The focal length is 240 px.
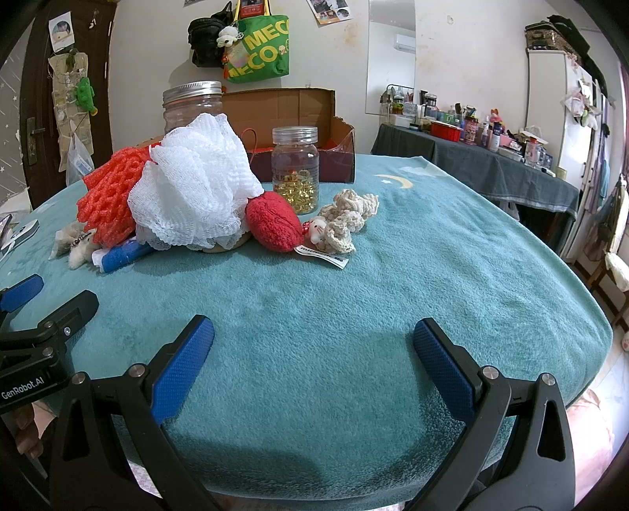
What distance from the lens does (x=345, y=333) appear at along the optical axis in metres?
0.109

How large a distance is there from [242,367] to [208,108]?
0.195 m

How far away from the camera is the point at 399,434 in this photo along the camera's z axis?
0.218ft

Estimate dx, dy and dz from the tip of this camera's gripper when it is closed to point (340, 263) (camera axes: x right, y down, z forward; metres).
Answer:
(0.016, -0.028, 0.023)

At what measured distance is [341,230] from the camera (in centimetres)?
15.1

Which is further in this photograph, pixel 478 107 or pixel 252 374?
pixel 478 107

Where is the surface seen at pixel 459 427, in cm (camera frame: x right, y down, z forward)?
(5.9, 7.0, 6.4)

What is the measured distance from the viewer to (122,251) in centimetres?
14.2

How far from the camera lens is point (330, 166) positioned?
0.287 meters

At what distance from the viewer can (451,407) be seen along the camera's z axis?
6.2cm

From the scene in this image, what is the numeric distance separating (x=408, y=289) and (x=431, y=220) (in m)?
0.115

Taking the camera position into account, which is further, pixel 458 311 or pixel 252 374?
pixel 458 311

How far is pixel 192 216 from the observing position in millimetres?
123

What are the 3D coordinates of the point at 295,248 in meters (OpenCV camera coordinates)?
(-0.011, -0.001, 0.156)

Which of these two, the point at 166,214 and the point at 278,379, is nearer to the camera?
the point at 278,379

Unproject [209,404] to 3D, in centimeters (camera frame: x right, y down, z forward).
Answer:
(-4.0, 6.0, 7.5)

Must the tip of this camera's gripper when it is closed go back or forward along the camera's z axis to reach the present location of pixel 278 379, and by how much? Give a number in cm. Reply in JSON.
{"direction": "back", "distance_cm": 4.1}

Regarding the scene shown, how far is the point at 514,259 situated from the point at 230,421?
237 millimetres

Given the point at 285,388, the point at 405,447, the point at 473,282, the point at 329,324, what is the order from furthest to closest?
the point at 473,282 → the point at 329,324 → the point at 285,388 → the point at 405,447

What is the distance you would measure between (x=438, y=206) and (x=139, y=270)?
299 mm

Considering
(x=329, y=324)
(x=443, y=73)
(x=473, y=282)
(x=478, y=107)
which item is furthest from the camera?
(x=478, y=107)

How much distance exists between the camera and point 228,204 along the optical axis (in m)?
0.134

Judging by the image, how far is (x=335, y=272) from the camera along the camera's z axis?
0.149 metres

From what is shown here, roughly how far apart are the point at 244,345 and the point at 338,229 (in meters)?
0.089

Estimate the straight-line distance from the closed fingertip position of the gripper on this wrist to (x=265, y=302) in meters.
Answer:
0.028

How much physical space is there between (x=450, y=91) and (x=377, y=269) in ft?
5.252

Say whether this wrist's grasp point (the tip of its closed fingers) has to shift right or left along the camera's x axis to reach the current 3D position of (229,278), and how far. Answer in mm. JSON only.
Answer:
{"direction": "left", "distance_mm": 52}
